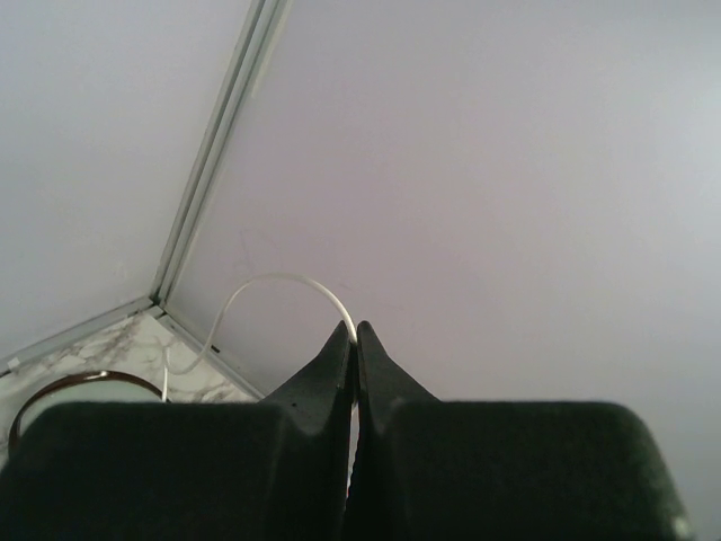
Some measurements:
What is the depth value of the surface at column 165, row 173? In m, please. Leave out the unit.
0.712
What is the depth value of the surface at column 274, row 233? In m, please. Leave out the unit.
0.773
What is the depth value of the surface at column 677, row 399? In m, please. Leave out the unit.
0.610
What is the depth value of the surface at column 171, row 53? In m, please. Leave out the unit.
0.571
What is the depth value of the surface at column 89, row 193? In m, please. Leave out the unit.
0.602
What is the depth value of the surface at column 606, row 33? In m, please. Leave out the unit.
0.513
